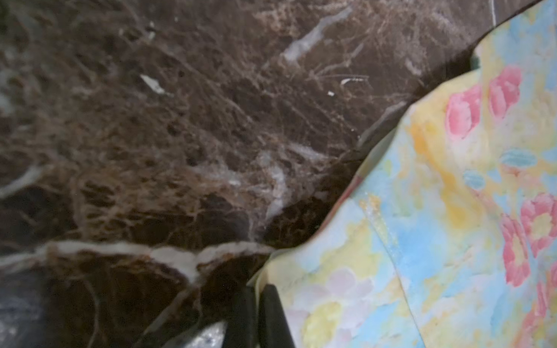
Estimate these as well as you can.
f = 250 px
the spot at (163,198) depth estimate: 8.1 cm
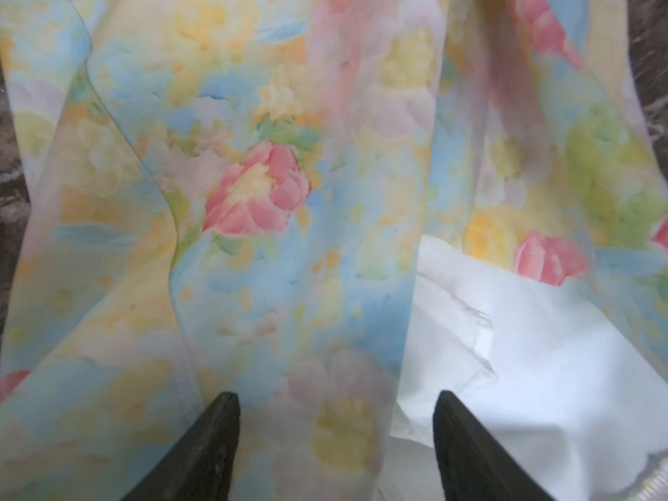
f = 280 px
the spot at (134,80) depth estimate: 12.6 cm
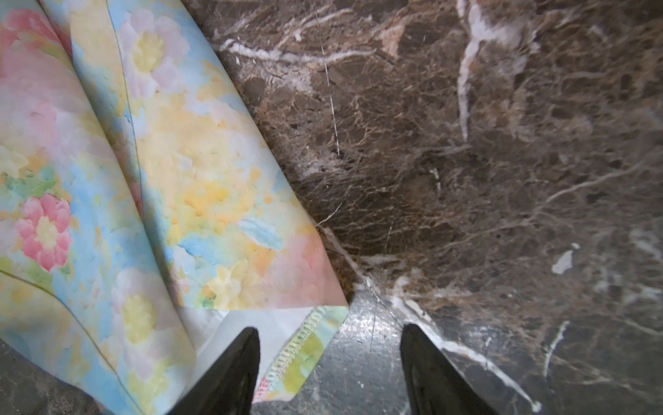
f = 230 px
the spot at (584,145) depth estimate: 10.0 cm
